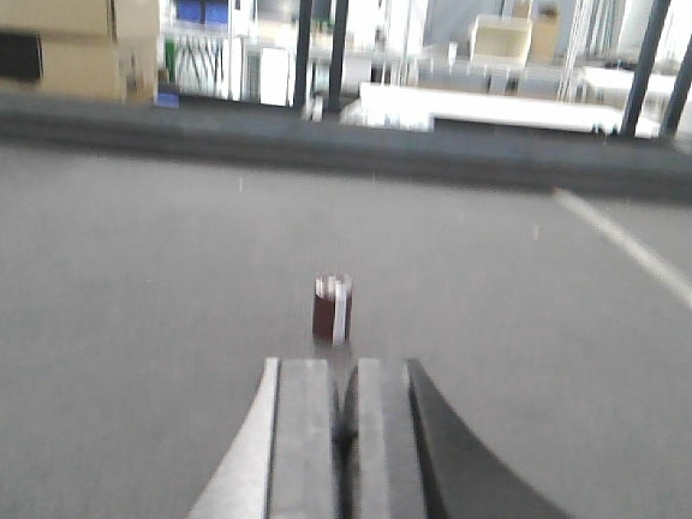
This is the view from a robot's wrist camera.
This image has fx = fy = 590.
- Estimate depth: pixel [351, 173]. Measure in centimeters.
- 93.6cm
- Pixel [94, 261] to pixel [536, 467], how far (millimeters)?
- 421mm
